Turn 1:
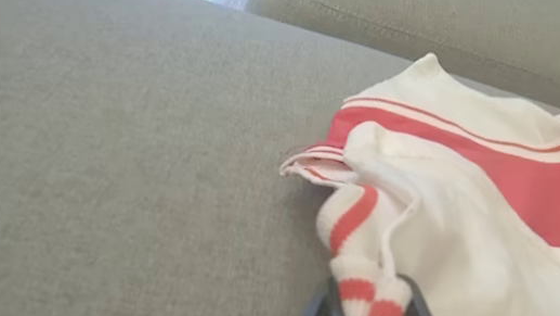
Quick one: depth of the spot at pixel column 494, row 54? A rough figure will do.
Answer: 567 millimeters.
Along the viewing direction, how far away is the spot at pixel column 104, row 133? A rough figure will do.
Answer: 240 millimeters.
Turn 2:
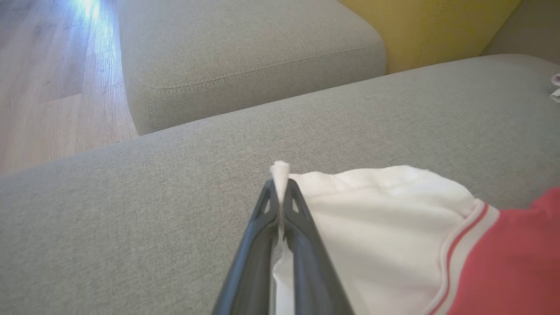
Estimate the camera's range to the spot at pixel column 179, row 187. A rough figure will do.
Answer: 187 millimeters.
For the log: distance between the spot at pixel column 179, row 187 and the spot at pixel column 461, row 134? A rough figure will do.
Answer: 299 millimeters.
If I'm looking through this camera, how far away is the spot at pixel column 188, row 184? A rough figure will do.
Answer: 188 millimeters.
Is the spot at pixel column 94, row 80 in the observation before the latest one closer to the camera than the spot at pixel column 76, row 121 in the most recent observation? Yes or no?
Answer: Yes.
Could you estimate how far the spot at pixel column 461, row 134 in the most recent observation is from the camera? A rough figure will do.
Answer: 231 millimeters.
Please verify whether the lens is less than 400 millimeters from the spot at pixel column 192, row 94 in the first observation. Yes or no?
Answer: Yes.
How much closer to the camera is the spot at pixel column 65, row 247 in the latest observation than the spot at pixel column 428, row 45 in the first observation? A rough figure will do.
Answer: 408 millimeters.
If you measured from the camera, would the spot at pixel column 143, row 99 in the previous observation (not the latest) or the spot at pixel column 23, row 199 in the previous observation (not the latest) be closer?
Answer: The spot at pixel column 23, row 199 in the previous observation (not the latest).
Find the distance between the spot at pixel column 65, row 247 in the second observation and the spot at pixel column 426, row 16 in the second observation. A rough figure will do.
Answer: 674 millimeters.
